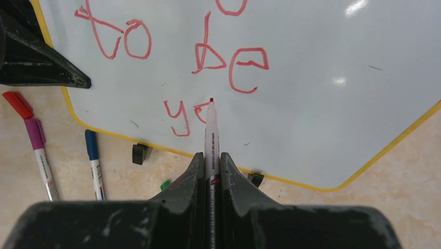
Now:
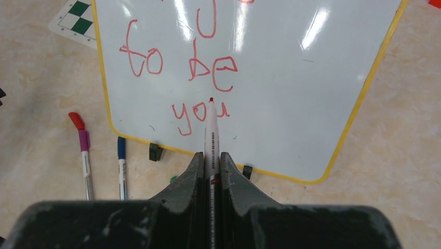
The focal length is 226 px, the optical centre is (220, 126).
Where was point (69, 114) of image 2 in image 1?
[5, 94]
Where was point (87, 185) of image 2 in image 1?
[51, 193]
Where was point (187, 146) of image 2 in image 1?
[184, 147]
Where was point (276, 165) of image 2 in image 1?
[292, 173]
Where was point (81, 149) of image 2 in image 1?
[34, 146]
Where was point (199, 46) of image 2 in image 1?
[215, 27]
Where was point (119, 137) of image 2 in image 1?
[87, 131]
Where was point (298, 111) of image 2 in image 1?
[337, 123]
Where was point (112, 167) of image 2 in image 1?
[81, 168]
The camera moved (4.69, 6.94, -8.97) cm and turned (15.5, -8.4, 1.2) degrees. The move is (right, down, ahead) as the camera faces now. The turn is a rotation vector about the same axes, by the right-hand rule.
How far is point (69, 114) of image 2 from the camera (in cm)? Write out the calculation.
In image 1: (5, 94)
Lens distortion: small
Corrected for the turn = (5, 94) rotated by (-15.5, 8.4, -1.2) degrees = (61, 159)
Parallax in y = 159 - 114 = 45 px
Pixels from centre = 159 - 126 = 33 px
Depth = (focal length * move down - pixels from centre * move ahead) / parallax = (226 * 6.94 - 33 * (-8.97)) / 45 = (1568.44 - (-296.01)) / 45 = 1864.45 / 45 = 41.4 cm
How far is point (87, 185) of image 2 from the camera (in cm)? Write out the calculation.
In image 1: (51, 193)
Lens distortion: small
Corrected for the turn = (51, 193) rotated by (-15.5, 8.4, -1.2) degrees = (83, 260)
Parallax in y = 260 - 185 = 75 px
Pixels from centre = 260 - 126 = 134 px
Depth = (focal length * move down - pixels from centre * move ahead) / parallax = (226 * 6.94 - 134 * (-8.97)) / 75 = (1568.44 - (-1201.98)) / 75 = 2770.42 / 75 = 36.9 cm
